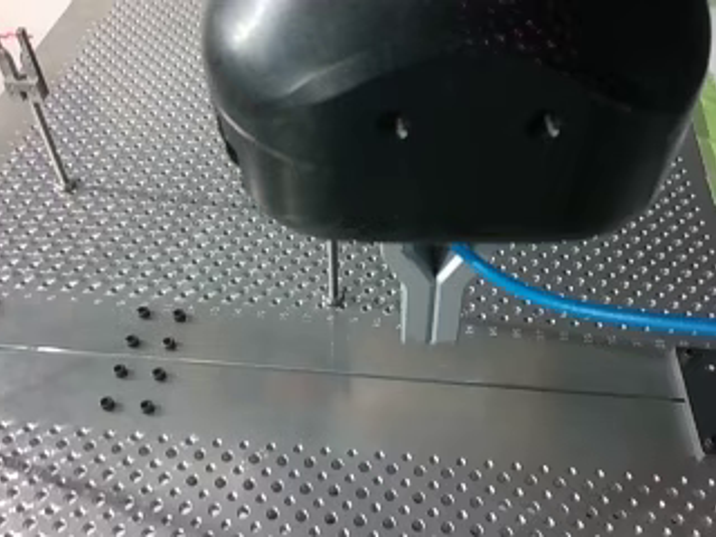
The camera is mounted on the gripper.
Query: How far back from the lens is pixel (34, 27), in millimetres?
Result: It's 1691 millimetres away.
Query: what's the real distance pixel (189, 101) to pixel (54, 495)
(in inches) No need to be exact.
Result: Roughly 19 inches.
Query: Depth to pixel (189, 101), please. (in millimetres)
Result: Around 799 millimetres.
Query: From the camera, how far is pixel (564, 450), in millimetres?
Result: It's about 501 millimetres away.
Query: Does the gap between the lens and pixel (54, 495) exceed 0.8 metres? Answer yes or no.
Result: no
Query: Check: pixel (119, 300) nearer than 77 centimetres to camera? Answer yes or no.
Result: yes
